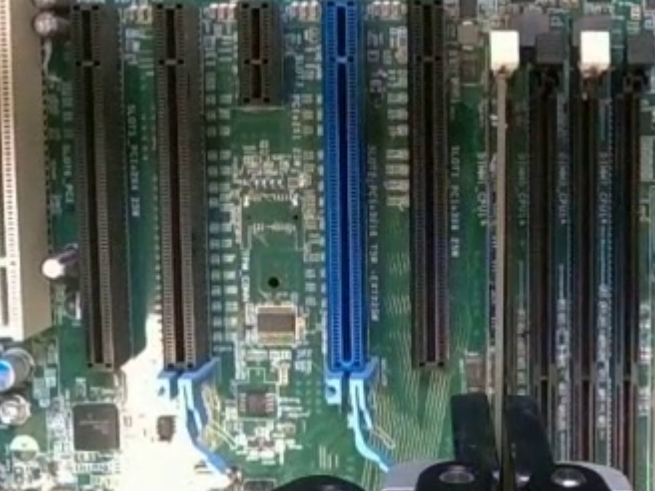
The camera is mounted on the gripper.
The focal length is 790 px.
What depth would a depth sensor at the camera report for the point at (x=142, y=208)? No need to be exact.

Depth: 207 mm.

Range to the point at (x=52, y=384)? No need to be exact.

Somewhere near 218 mm.

Estimate the true distance between the point at (x=142, y=208) and the point at (x=548, y=44). No need to be exact.

roughly 109 mm

Is the gap between the camera and the point at (x=278, y=156) smaller than 92 mm?

No

Measured from the camera, is the point at (x=136, y=42) farther than the point at (x=548, y=44)?

Yes

Along the viewing direction, how far away is the point at (x=546, y=338)? No need to be exact.

Depth: 194 mm.

what is distance of the point at (x=462, y=82) to the camera
No need to be exact.

190 mm.

